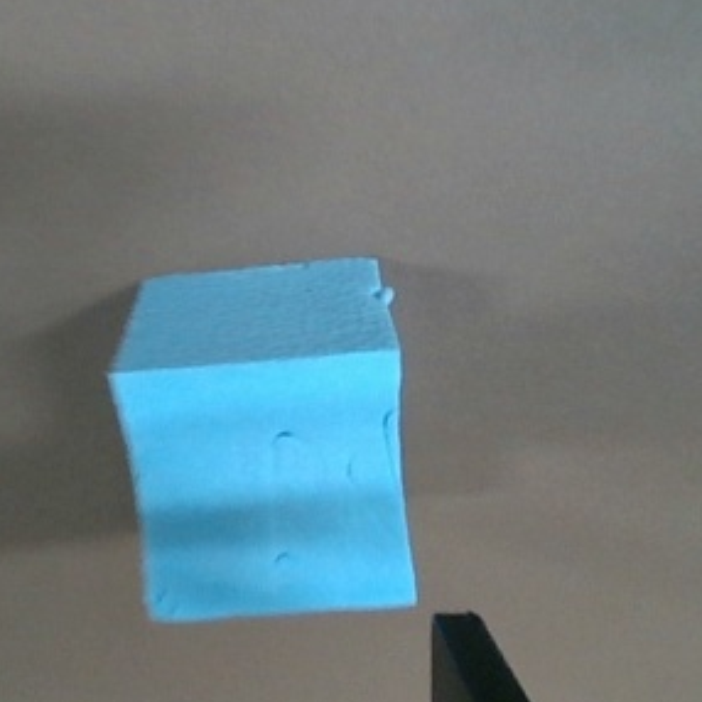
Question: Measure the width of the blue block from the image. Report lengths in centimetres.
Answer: around 5.1 centimeters

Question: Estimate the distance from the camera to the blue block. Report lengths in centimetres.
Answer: around 17.7 centimeters

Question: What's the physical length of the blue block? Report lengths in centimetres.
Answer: around 7.6 centimeters

